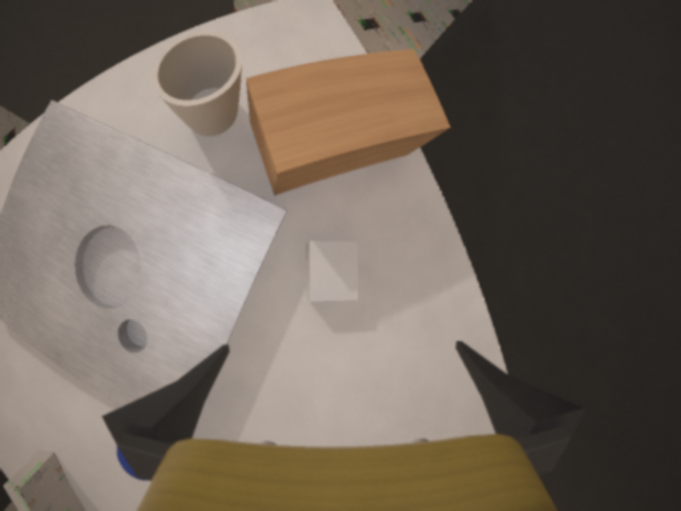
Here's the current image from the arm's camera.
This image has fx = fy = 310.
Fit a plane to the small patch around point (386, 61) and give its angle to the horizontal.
Around 0°.
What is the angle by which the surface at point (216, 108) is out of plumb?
Around 5°.
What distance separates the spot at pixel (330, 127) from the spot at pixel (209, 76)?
Around 4.1in.
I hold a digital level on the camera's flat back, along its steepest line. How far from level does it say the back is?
Around 13°.
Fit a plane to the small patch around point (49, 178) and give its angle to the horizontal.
Around 0°.
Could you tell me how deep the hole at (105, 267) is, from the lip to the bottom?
Around 0.4in.
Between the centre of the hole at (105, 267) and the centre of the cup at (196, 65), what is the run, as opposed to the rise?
Around 5.1in.
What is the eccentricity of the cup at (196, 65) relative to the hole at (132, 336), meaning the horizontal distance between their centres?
Around 6.4in.
